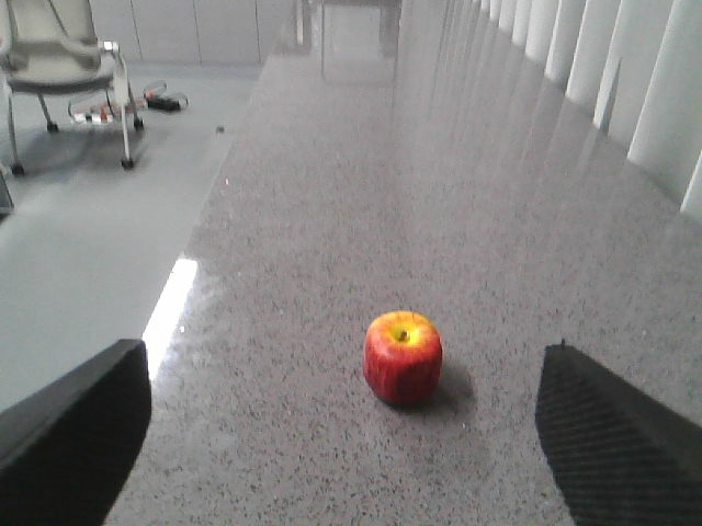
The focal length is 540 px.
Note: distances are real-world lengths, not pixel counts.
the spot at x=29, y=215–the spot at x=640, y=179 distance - 2310 millimeters
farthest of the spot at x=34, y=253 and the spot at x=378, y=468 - the spot at x=34, y=253
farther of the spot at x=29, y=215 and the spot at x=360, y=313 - the spot at x=29, y=215
